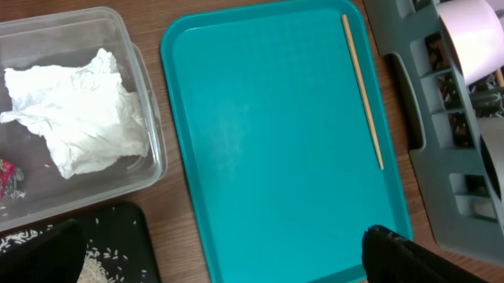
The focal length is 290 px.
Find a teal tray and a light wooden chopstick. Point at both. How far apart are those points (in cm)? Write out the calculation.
Teal tray: at (291, 187), depth ≈ 41.5 cm
Light wooden chopstick: at (345, 17), depth ≈ 44.2 cm
Gap in the image plane ≈ 27.0 cm
Depth gap = 44.2 - 41.5 = 2.7 cm
Total distance = √(gap in the image plane² + depth gap²) = √(27.0² + 2.7²) = 27.1 cm
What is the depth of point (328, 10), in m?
0.44
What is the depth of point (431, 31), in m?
0.37
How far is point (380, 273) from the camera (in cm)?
8.6
